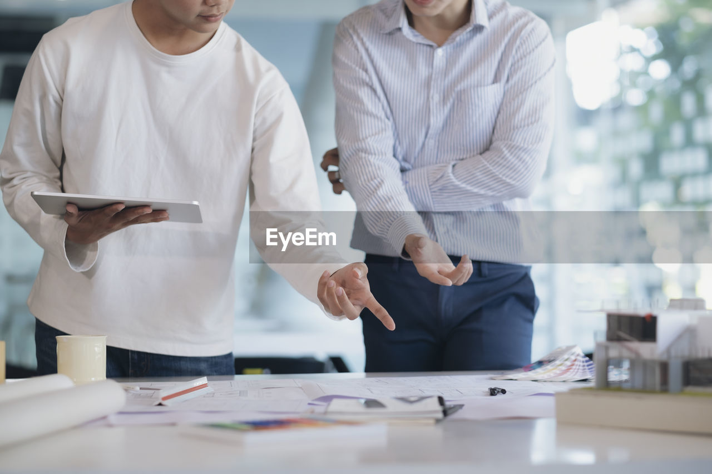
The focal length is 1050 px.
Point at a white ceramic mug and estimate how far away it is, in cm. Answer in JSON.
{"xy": [82, 358], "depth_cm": 159.1}
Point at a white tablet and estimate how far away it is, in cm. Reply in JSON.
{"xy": [105, 200], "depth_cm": 168.2}
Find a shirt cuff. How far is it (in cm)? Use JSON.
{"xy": [79, 253], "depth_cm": 185.7}
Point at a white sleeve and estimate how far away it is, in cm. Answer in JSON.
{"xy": [287, 193], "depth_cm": 195.0}
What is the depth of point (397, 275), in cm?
210.3
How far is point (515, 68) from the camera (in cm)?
213.4
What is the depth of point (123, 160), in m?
1.950
